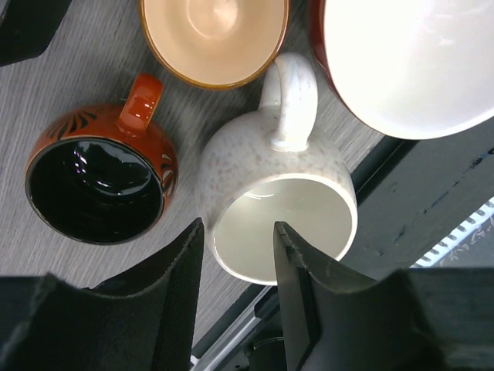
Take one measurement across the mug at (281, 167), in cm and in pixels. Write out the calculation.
Actual size ≈ 7.9 cm
Opposite edges: (197, 197), (336, 148)
Size in pixels = √((336 − 197)² + (197 − 148)²) = 147 px
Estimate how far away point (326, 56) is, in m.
0.12
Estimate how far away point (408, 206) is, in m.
0.27
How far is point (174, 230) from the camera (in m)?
0.26
